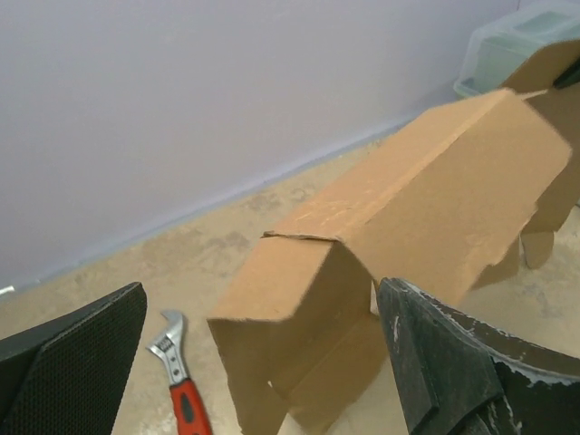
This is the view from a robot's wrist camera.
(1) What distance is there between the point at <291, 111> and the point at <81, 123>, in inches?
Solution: 14.1 inches
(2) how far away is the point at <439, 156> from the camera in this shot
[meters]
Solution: 0.215 meters
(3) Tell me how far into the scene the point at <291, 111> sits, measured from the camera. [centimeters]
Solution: 73.9 centimeters
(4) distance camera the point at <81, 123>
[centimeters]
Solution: 59.5 centimeters
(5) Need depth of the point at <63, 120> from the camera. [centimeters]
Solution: 58.2 centimeters
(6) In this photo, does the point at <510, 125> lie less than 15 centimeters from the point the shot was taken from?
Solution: No
